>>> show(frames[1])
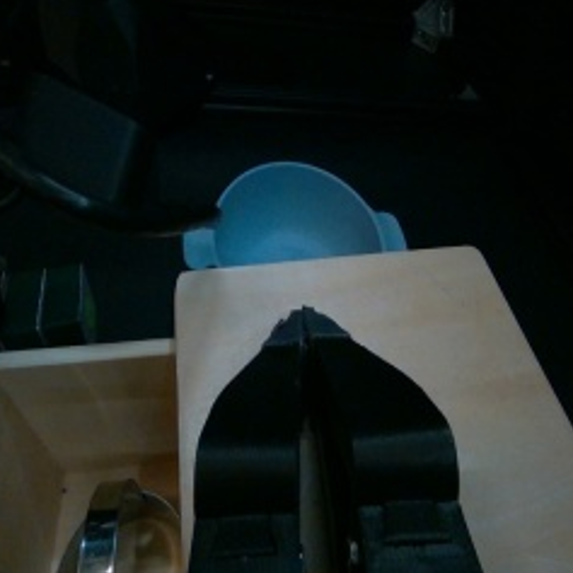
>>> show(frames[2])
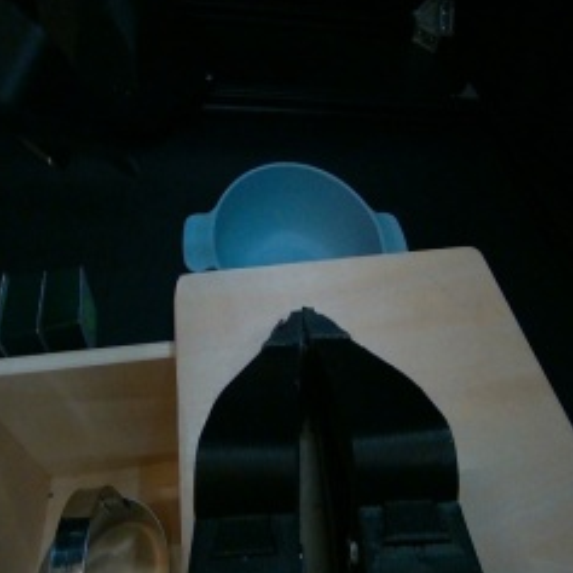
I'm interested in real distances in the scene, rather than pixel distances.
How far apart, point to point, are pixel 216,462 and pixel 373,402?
roughly 35 millimeters

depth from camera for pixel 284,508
roughly 71 millimeters

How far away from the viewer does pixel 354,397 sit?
roughly 86 millimeters

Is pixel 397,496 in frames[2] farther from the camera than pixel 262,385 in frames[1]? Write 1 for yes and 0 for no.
0

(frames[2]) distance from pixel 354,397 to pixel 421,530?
roughly 24 millimeters

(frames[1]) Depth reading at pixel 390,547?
roughly 68 millimeters

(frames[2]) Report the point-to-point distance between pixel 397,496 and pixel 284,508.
roughly 22 millimeters

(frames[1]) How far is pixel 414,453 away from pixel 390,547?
roughly 13 millimeters

